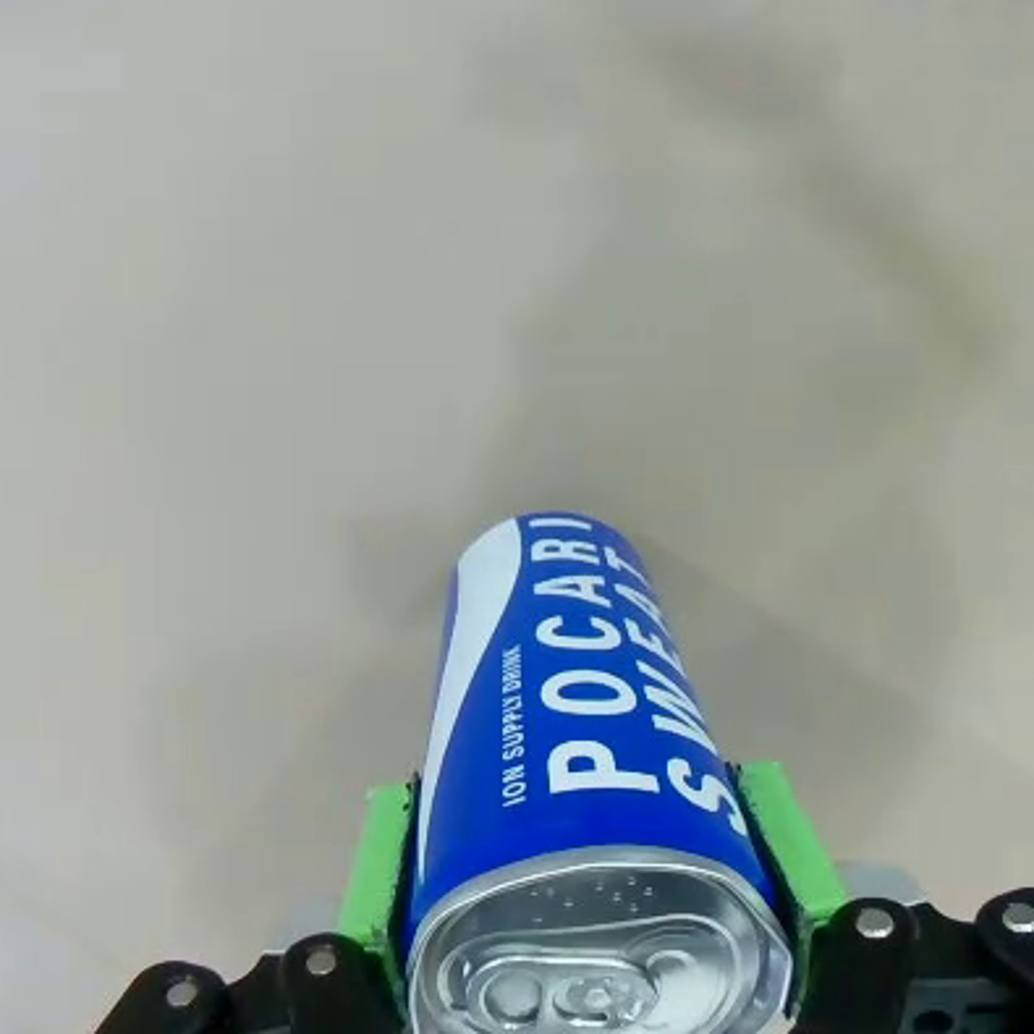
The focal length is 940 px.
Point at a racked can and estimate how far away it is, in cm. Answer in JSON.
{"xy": [598, 943], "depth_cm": 10.8}
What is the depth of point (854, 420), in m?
0.231
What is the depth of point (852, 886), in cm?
11.3
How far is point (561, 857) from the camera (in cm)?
10.6
